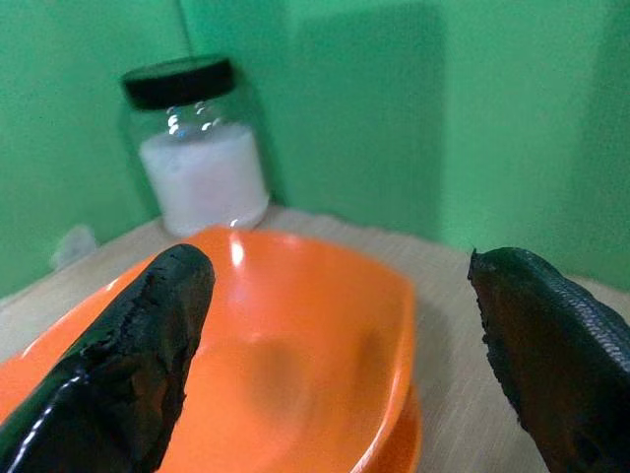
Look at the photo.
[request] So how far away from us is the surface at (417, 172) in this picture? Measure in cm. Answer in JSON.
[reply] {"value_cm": 30.2}
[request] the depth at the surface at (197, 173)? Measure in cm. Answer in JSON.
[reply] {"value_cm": 34.5}
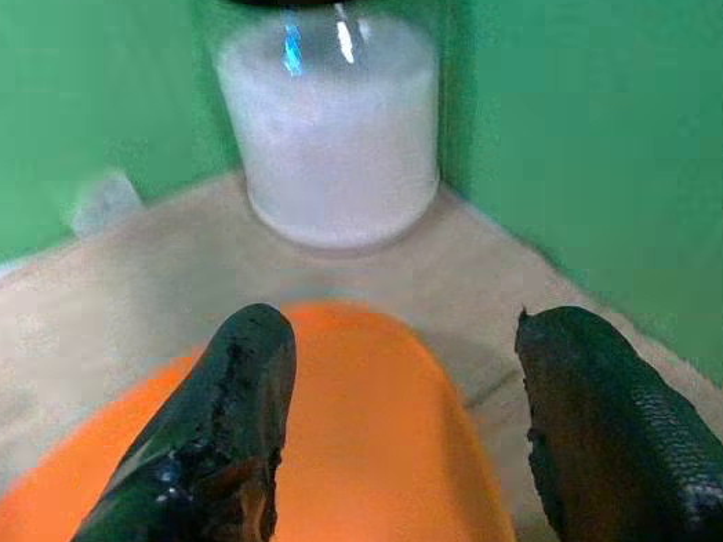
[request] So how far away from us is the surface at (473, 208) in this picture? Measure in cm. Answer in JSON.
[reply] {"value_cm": 31.6}
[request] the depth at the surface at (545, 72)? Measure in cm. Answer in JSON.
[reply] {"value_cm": 22.5}
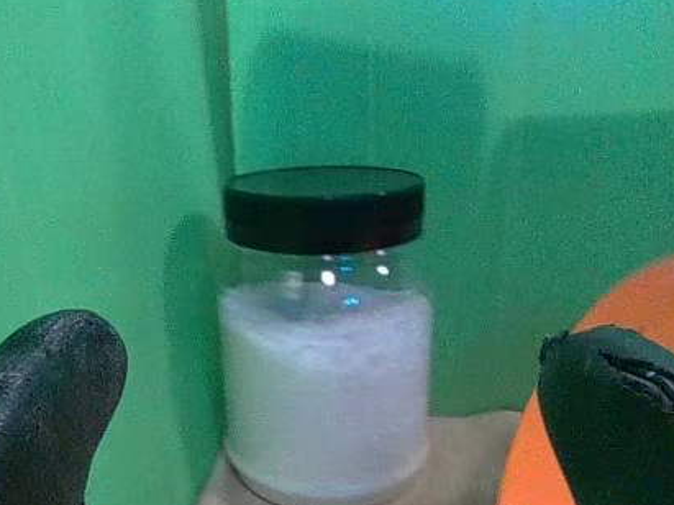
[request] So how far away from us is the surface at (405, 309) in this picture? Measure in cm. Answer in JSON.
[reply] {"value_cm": 34.4}
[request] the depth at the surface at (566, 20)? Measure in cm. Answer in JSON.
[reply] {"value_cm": 37.6}
